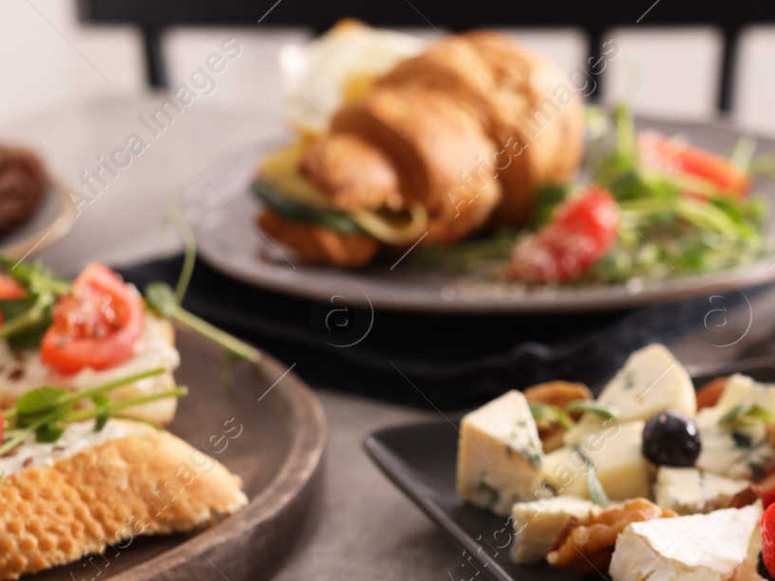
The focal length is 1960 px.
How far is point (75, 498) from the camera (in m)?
0.572
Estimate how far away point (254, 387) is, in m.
0.663
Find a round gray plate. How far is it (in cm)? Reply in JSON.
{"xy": [447, 290], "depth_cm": 74.9}
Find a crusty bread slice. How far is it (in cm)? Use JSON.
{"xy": [21, 376], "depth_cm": 63.5}
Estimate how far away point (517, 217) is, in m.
0.821
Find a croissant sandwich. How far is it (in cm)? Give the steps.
Location: (427, 151)
Edge pixels: (263, 219), (575, 91)
Size in the image = √((575 - 263)² + (219 - 91)²) = 337 px
Actual size ≈ 13.5 cm
Distance from the camera = focal length · actual size / size in the image = 1960 · 13.5 / 337 = 78.5 cm
